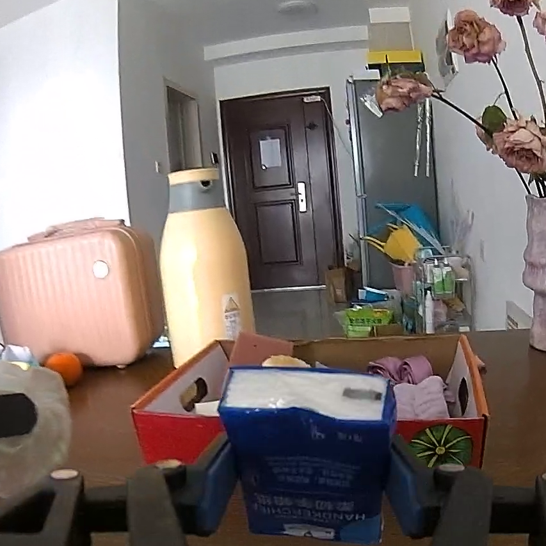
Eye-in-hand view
* **width (the blue tissue pack seen at (313, 457)):** 4.3 centimeters
